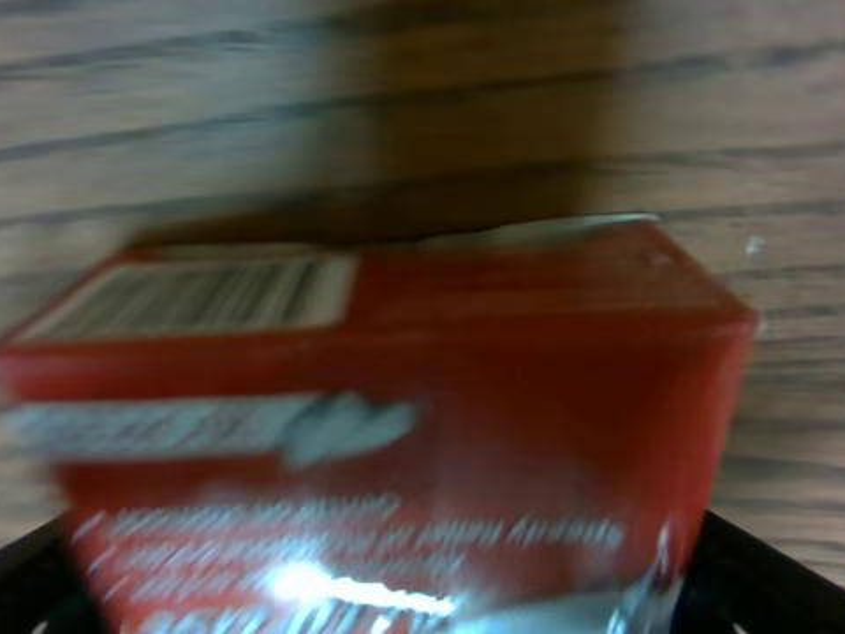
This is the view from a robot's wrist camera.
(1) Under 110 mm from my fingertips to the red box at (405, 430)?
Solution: Yes.
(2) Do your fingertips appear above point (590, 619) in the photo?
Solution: Yes.
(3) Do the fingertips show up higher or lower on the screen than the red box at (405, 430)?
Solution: Lower.
